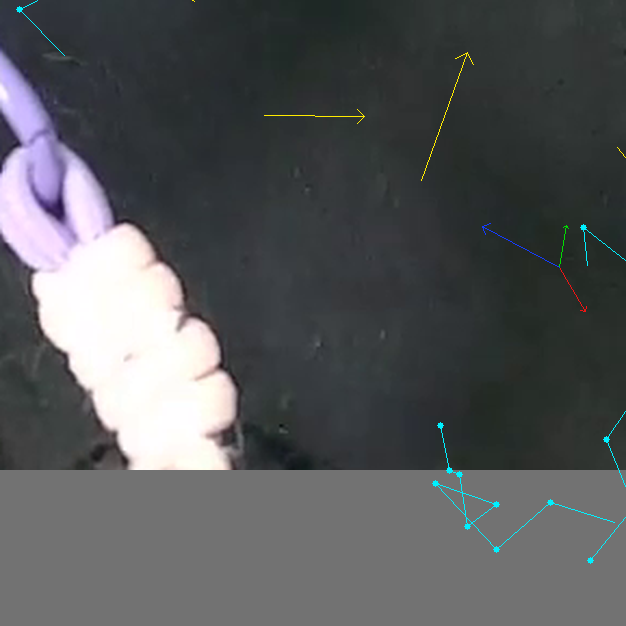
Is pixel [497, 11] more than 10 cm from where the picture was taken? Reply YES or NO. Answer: YES
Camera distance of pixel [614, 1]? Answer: 19.8 cm
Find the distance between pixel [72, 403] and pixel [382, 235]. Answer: 7.4 cm
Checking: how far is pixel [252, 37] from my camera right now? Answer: 19.1 cm
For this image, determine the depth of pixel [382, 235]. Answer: 20.3 cm
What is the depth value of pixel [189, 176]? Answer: 19.5 cm
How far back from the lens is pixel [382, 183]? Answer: 20.1 cm
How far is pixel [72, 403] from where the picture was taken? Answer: 20.2 cm
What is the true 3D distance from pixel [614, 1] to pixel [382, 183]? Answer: 5.5 cm
